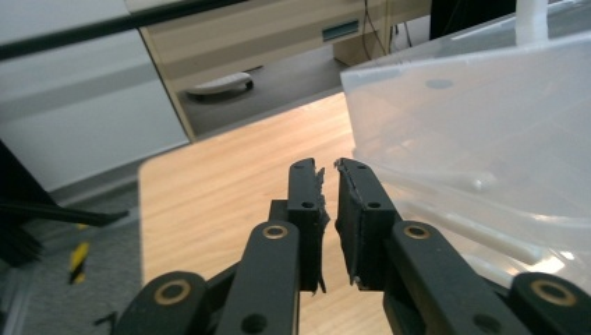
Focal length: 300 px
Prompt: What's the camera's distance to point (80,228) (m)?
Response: 1.237 m

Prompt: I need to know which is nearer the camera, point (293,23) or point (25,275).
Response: Point (25,275)

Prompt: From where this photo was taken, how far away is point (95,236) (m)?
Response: 1.191 m

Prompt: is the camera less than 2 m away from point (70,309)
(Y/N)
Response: Y

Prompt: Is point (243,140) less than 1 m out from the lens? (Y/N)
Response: Y

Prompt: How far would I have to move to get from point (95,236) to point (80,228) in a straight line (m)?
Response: 0.108 m

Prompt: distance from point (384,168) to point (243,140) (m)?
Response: 0.329 m

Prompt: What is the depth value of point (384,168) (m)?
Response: 0.218 m

